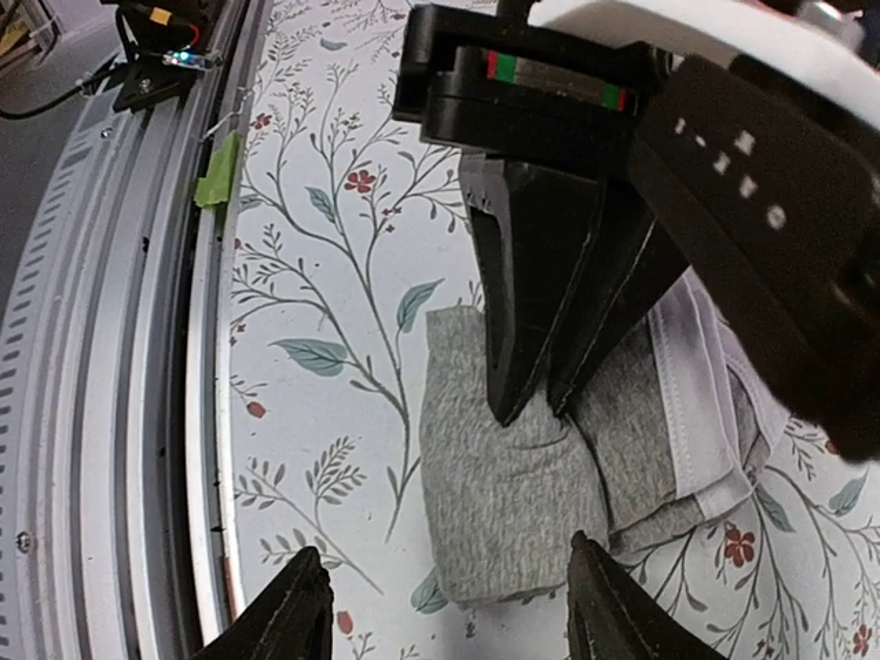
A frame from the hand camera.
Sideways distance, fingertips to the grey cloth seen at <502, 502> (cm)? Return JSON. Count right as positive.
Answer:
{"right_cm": 1.5}
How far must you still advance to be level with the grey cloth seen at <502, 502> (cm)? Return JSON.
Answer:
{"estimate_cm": 2.8}
